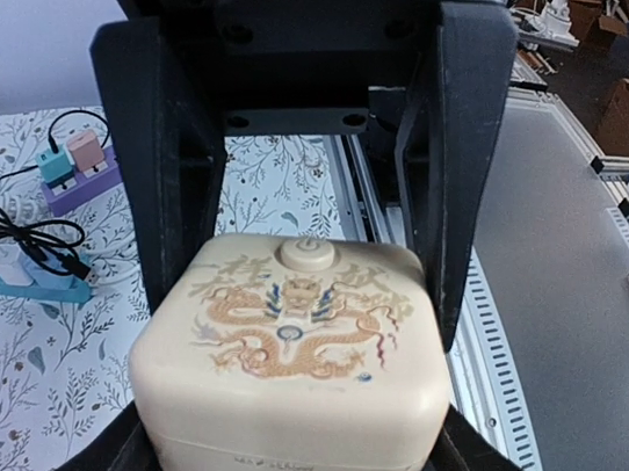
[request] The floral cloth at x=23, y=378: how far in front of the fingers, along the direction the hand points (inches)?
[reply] Something like 6.0 inches.
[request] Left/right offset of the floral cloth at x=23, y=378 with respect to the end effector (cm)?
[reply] That's 28.1 centimeters to the left.
